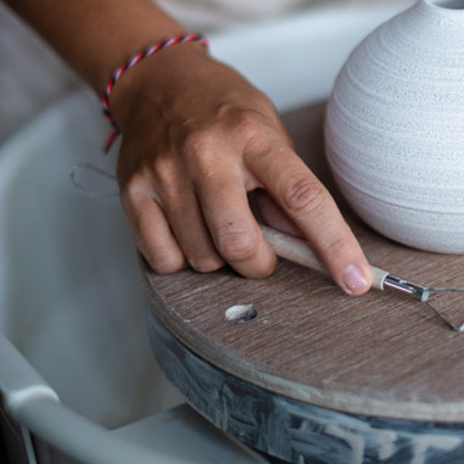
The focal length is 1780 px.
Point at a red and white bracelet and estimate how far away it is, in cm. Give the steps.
Pixel: (133, 63)
Endpoints: (104, 147), (178, 33)
Span in the image = sqrt((178 - 104)^2 + (147 - 33)^2) = 136 px
Real span ≈ 6.4 cm
Distance from the camera = focal length * real span / span in the image = 1780 * 6.4 / 136 = 83.8 cm
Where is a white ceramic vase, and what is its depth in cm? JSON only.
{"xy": [460, 126], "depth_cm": 73.2}
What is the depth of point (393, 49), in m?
0.755
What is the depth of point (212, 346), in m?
0.715
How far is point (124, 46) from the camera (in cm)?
83.5
